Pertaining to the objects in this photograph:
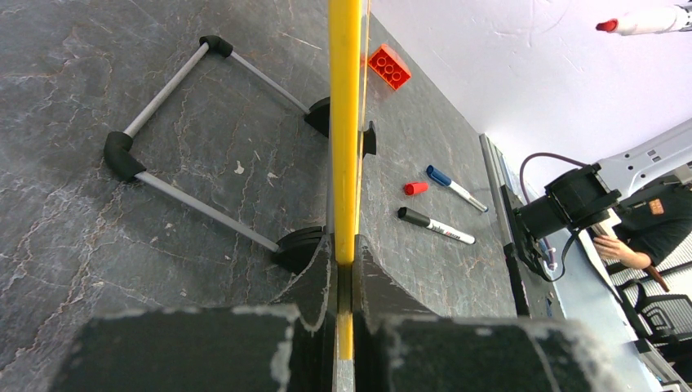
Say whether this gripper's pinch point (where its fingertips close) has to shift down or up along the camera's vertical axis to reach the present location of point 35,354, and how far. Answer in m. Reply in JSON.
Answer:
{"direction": "down", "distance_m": 0.034}

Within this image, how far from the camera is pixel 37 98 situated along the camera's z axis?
0.160 metres

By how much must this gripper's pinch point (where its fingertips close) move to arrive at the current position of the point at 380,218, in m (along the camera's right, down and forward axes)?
(0.028, 0.000, 0.165)

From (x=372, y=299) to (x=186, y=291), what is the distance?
0.116m

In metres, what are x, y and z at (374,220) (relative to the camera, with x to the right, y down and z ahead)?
(0.019, 0.019, 0.306)

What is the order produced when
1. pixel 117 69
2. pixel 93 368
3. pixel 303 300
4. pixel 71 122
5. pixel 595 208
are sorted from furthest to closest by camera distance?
pixel 595 208
pixel 117 69
pixel 71 122
pixel 303 300
pixel 93 368

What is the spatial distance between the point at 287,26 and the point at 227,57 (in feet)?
0.448

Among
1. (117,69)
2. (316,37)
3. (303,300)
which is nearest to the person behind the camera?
(303,300)

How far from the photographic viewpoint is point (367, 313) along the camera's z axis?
0.239 feet

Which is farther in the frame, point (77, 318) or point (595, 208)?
point (595, 208)

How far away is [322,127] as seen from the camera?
0.316m

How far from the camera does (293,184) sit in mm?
255

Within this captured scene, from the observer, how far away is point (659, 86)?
28.59 inches

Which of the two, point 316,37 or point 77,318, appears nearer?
point 77,318

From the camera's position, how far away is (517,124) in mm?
823

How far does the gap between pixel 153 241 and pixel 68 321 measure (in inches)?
1.79

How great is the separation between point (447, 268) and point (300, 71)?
247 mm

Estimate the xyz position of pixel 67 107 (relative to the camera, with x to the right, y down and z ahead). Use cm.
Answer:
(-13.6, -4.3, 16.7)

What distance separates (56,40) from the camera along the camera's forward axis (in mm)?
182

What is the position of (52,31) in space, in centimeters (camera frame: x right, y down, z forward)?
(-15.6, -8.7, 18.3)

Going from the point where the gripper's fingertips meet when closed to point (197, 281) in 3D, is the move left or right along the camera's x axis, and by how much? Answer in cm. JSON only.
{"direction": "left", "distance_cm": 7.2}

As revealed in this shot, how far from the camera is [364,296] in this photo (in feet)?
0.283

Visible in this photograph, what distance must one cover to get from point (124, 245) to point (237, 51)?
0.198m

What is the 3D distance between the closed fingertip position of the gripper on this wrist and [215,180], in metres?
0.102

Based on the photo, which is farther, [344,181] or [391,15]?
[391,15]

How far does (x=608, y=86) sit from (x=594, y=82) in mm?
31

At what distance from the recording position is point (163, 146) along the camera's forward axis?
0.195 m
